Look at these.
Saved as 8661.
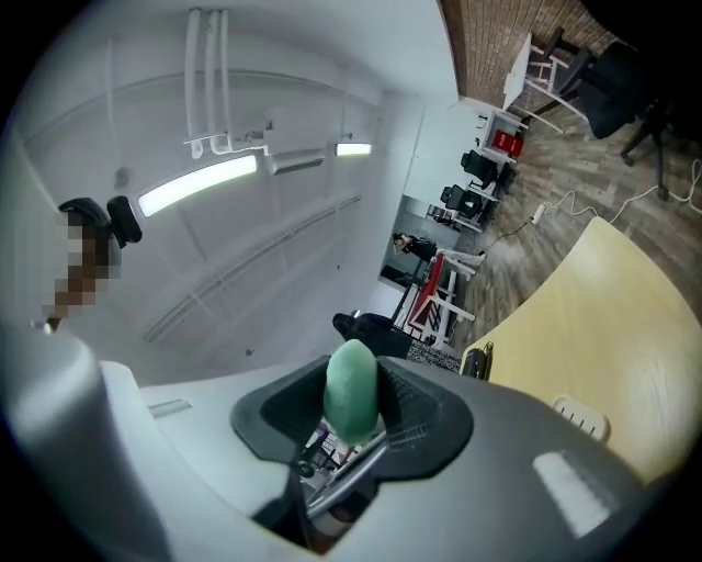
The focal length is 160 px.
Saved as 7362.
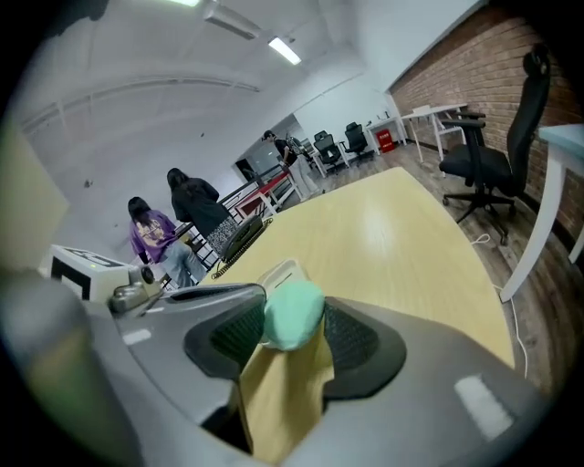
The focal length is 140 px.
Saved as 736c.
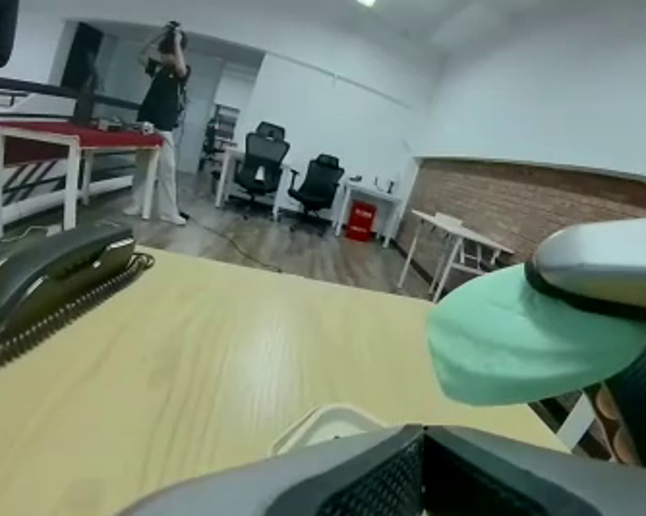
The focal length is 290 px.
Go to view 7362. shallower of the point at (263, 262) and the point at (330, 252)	The point at (330, 252).
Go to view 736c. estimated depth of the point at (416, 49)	380 centimetres.
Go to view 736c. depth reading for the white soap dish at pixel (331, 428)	18 centimetres.
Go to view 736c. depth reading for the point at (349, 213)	431 centimetres.
